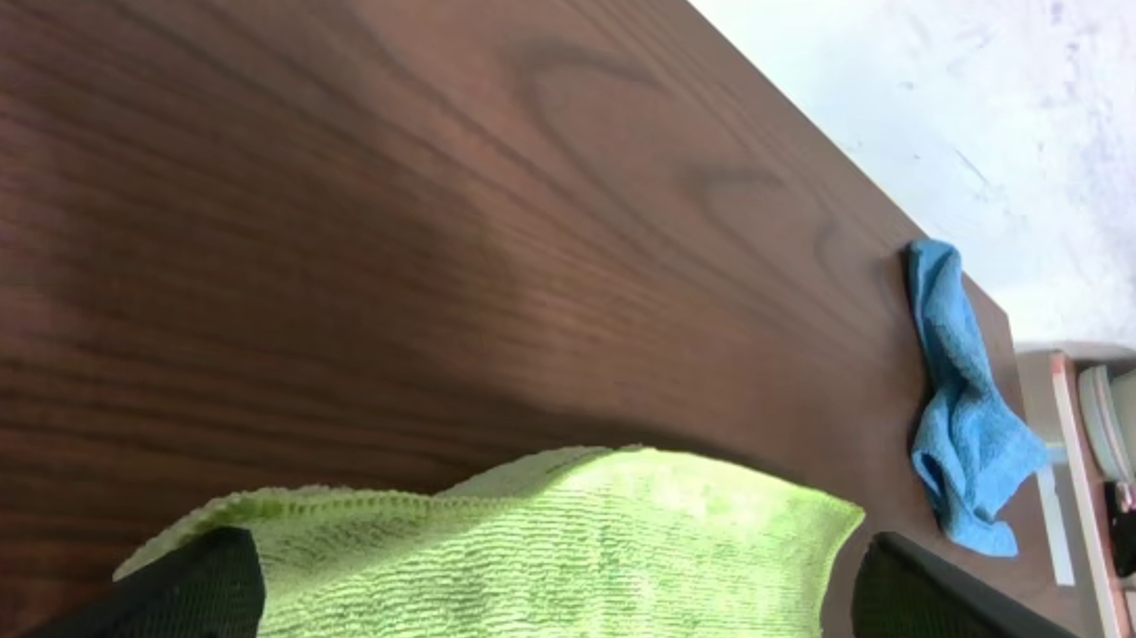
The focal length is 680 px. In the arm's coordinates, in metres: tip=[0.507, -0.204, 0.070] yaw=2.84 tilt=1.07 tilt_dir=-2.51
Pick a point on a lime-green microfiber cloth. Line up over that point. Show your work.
Lime-green microfiber cloth: pixel (609, 572)
Where the gripper would land: (295, 557)
Offset right in the image ~ 0.105 m
Offset up in the image ~ -0.005 m
Image right, in the arm's axes = (cos(yaw), sin(yaw)) = (cos(2.84), sin(2.84)) = (-0.955, 0.297)
Image up, in the arm's axes = (-sin(yaw), cos(yaw)) = (-0.297, -0.955)
Move = offset right * image right + offset up * image up = 0.105 * (-0.955, 0.297) + (-0.005) * (-0.297, -0.955) = (-0.099, 0.036) m
Target = tip + move = (0.507, -0.204) + (-0.099, 0.036) = (0.408, -0.168) m
Distance to move = sqrt((-0.099)**2 + 0.036**2) = 0.105 m
Lined up already (within 0.02 m)? 0.105 >= 0.02, so no
